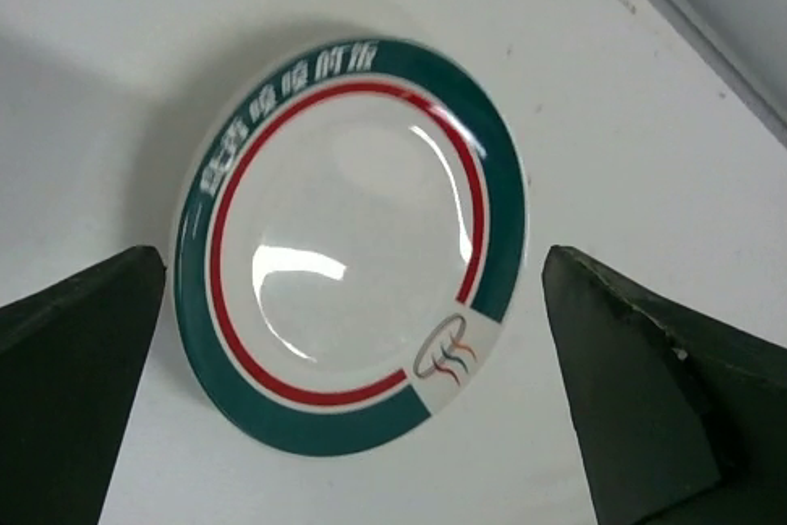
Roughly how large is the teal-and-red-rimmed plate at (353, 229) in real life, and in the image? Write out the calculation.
Physical span ≈ 19.3 cm
Edges: (286, 449), (408, 42)
Apparent span = √((408 − 286)² + (449 − 42)²) = 425 px
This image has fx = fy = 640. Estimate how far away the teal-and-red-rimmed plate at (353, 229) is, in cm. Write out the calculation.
Depth = focal length × physical span ÷ apparent span = 640 × 19.3 ÷ 425 = 29.1 cm
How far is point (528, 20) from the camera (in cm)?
37.7
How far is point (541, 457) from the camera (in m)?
0.440
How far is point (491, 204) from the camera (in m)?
0.349
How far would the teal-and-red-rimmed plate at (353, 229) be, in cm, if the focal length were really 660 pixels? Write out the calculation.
Depth = focal length × physical span ÷ apparent span = 660 × 19.3 ÷ 425 = 30.0 cm
